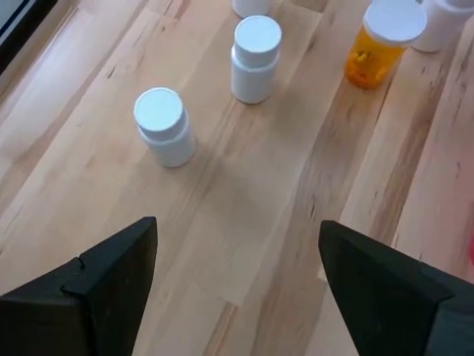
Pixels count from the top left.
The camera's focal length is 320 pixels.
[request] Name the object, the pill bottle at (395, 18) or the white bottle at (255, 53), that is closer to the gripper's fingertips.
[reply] white bottle
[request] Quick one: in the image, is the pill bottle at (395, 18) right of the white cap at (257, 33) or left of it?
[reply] right
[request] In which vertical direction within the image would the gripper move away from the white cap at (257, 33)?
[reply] down
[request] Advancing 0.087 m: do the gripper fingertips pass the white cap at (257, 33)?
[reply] No
